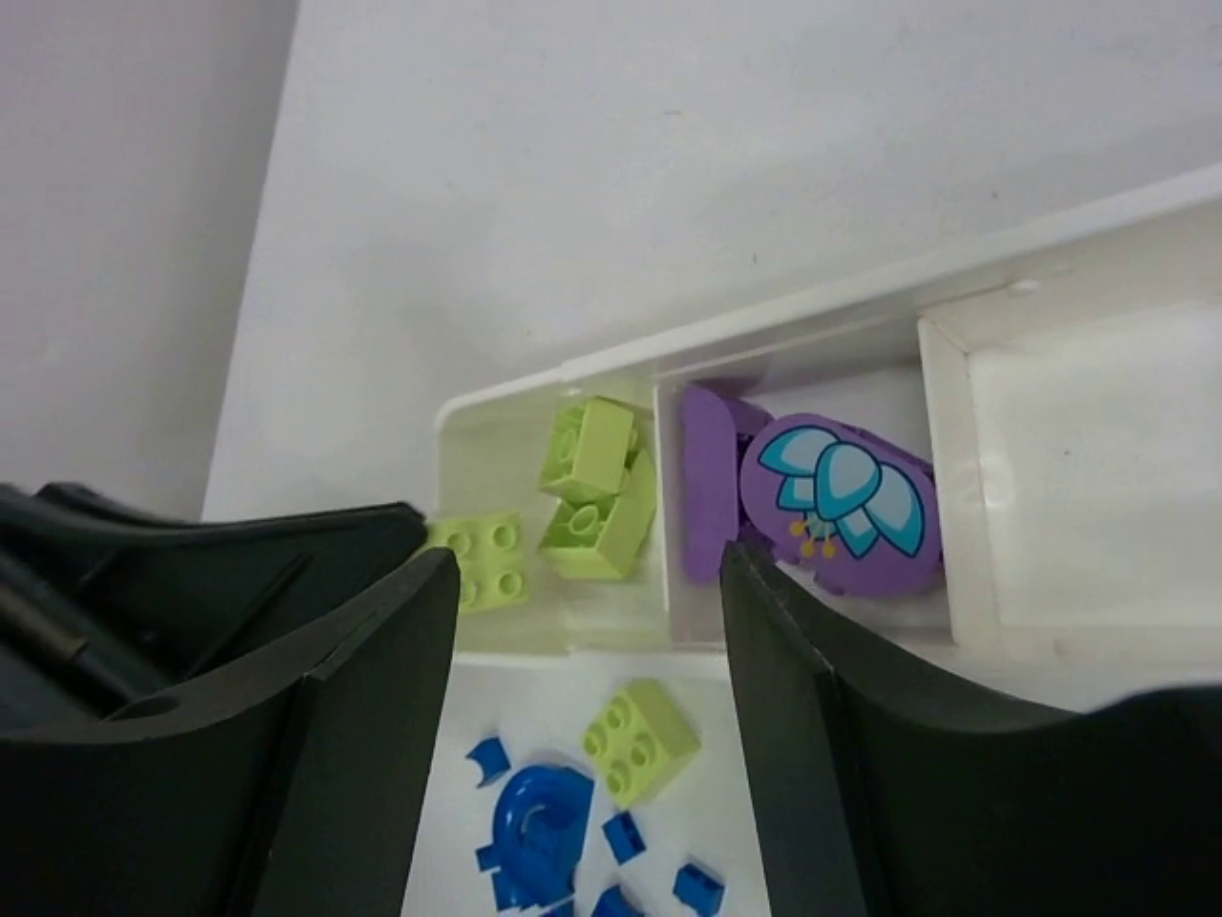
Q: Tell me how wide the yellow-green brick @ (638,744) is. Roughly is fine.
A: 4 cm
Q: What's the distance from my viewpoint to the yellow-green brick @ (638,744)? Roughly is fine.
A: 26 cm
